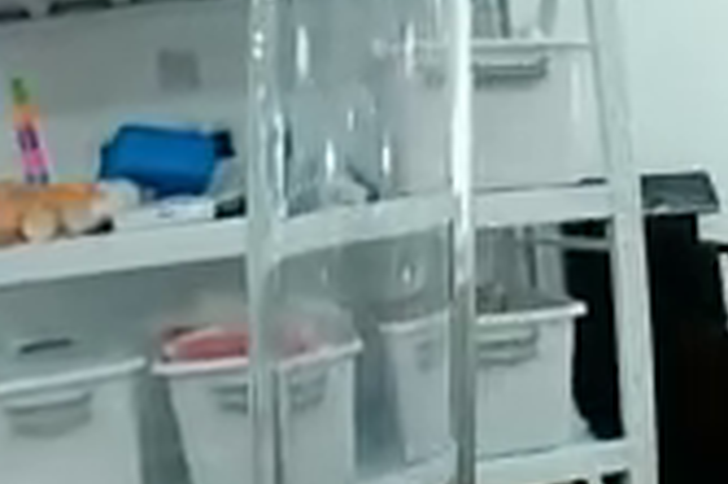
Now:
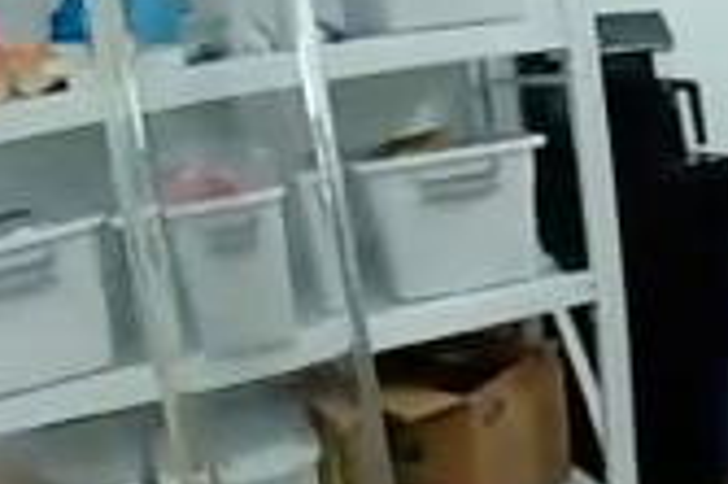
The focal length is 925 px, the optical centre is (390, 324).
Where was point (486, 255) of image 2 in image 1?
[521, 419]
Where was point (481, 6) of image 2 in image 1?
[529, 170]
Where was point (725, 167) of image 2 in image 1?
out of view
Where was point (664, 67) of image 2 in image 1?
[708, 229]
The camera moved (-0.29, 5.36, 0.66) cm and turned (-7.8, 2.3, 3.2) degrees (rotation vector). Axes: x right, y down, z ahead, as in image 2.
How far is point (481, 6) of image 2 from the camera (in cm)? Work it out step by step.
Match in image 1: (529, 170)
Lens distortion: too large to triangulate
Depth ≈ 134.5 cm
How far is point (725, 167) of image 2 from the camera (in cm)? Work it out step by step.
Match in image 1: out of view, so can't triangulate
Depth ≈ 168.5 cm
